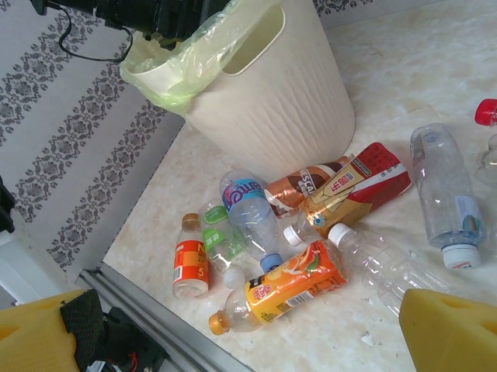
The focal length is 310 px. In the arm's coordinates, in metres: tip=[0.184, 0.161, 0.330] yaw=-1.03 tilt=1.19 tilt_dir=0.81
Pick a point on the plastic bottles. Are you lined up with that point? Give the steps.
Plastic bottles: at (446, 186)
Where the gripper would land if lowered vertically: below the picture
Offset right in the picture ≈ 0.091 m
Offset up in the picture ≈ 0.185 m
Picture right, in the arm's axes = (cos(yaw), sin(yaw)) = (cos(-1.03), sin(-1.03)) = (0.515, -0.857)
Picture up, in the arm's axes = (-sin(yaw), cos(yaw)) = (0.857, 0.515)
Move = offset right × picture right + offset up × picture up = 0.091 × (0.515, -0.857) + 0.185 × (0.857, 0.515) = (0.205, 0.017) m
Goal = tip + move = (0.184, 0.161) + (0.205, 0.017) = (0.389, 0.178) m
Distance to move = √(0.205² + 0.017²) = 0.206 m
Lined up (within 0.02 m)? 0.206 ≥ 0.02, so no
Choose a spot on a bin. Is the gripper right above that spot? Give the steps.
Bin: at (295, 108)
Where the gripper would land if lowered vertically: below the picture
Offset right in the picture ≈ -0.036 m
Offset up in the picture ≈ 0.301 m
Picture right, in the arm's axes = (cos(yaw), sin(yaw)) = (cos(-1.03), sin(-1.03)) = (0.515, -0.857)
Picture up, in the arm's axes = (-sin(yaw), cos(yaw)) = (0.857, 0.515)
Move = offset right × picture right + offset up × picture up = -0.036 × (0.515, -0.857) + 0.301 × (0.857, 0.515) = (0.239, 0.186) m
Goal = tip + move = (0.184, 0.161) + (0.239, 0.186) = (0.423, 0.347) m
Distance to move = √(0.239² + 0.186²) = 0.303 m
Lined up (within 0.02 m)? 0.303 ≥ 0.02, so no
